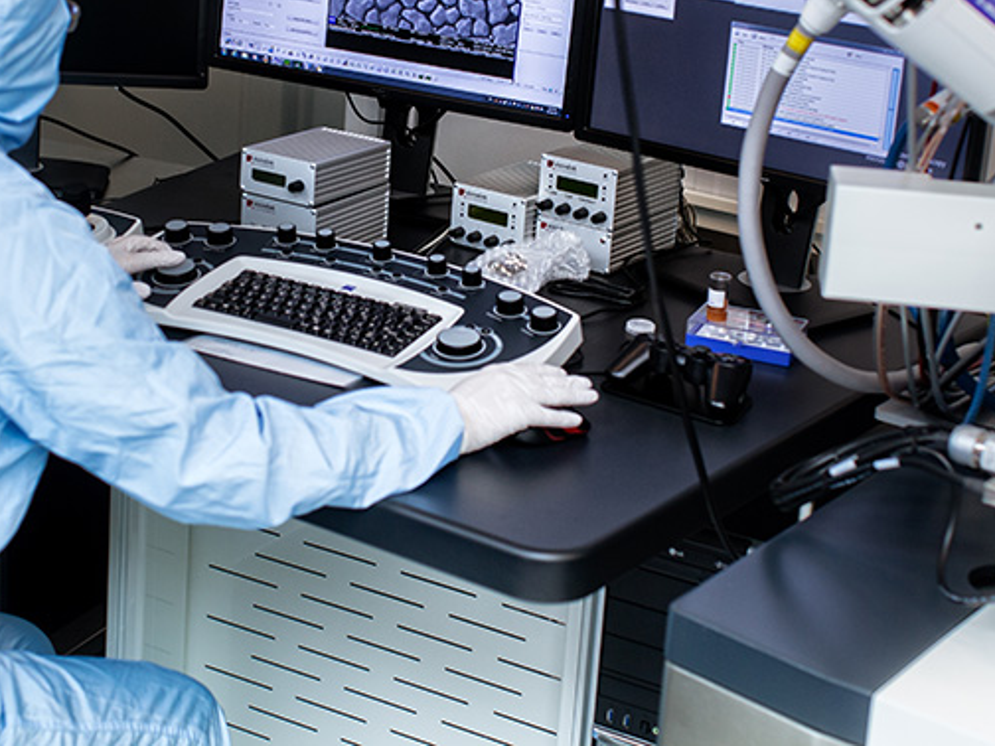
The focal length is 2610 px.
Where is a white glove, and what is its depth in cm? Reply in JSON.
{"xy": [518, 401], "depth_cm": 291.2}
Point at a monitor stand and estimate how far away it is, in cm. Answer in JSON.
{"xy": [413, 162], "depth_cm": 379.0}
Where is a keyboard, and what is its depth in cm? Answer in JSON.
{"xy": [354, 304], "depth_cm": 317.2}
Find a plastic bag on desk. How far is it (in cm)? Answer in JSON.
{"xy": [537, 261], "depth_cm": 339.4}
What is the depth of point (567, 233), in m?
3.443
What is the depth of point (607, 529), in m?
2.759
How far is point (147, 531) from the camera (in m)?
3.390
